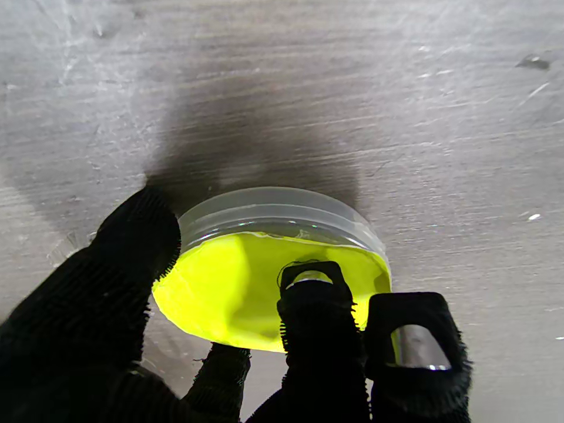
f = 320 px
### Depth of the point at (x=432, y=112) from the viewer?
1. 8.3 cm 2. 14.8 cm
1. 8.3 cm

### The point at (x=429, y=244) and the point at (x=469, y=26): which of them is farther from the lens?
1. the point at (x=429, y=244) 2. the point at (x=469, y=26)
1. the point at (x=429, y=244)

### depth check: the point at (x=537, y=26) vs the point at (x=3, y=208), which is farther
1. the point at (x=537, y=26) 2. the point at (x=3, y=208)
2. the point at (x=3, y=208)

### What distance is the point at (x=60, y=71) from the camera at?
1. 7.3 cm 2. 3.9 cm
1. 7.3 cm

